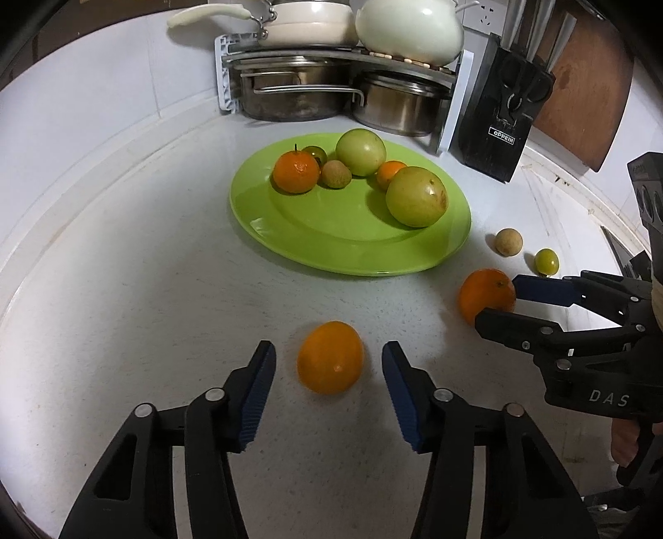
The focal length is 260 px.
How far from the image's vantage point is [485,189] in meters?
0.28

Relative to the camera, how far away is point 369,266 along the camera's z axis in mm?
158

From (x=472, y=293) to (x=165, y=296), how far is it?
20.8 cm

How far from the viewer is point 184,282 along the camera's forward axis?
0.535 feet

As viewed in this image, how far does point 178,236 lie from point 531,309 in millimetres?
309

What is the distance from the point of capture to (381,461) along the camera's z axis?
0.349ft

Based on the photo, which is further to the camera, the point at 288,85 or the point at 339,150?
the point at 288,85

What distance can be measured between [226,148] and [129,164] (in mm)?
161

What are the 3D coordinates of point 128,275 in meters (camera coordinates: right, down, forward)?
(-0.164, -0.004, 0.162)

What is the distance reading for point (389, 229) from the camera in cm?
19.9

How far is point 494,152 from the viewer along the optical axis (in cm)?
27.5

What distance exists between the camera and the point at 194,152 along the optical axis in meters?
0.29

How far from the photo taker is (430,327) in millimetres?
155

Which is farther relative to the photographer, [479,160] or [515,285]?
[479,160]

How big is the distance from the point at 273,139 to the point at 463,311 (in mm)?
312

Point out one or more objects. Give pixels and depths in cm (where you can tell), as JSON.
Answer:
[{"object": "wooden cutting board", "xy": [580, 86]}, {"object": "wall socket", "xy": [482, 16]}, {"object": "white speckled desk", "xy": [165, 290], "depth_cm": 15.8}, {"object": "metal rack", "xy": [331, 54]}, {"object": "cream pan", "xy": [306, 25]}, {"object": "black knife block", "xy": [505, 124], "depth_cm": 24.0}]

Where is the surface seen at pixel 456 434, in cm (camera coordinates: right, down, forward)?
(3.5, 4.3, 5.5)

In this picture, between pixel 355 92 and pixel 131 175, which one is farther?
pixel 355 92
